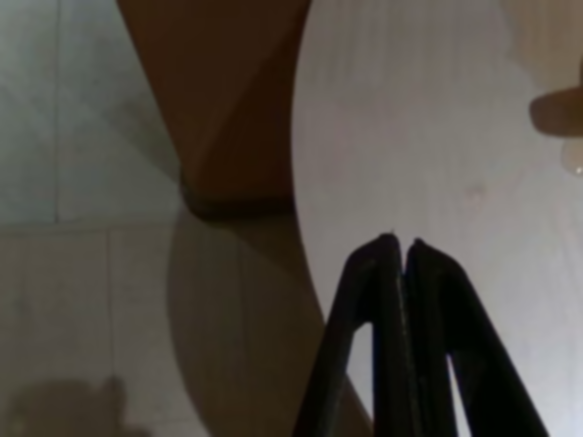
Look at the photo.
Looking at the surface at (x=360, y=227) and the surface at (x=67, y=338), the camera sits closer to the surface at (x=360, y=227).
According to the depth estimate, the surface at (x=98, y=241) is 1211 millimetres from the camera.
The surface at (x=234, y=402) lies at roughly 1114 millimetres from the camera.
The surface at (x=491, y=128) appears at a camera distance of 411 millimetres.
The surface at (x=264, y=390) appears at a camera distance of 1119 millimetres.
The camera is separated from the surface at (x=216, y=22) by 816 millimetres.
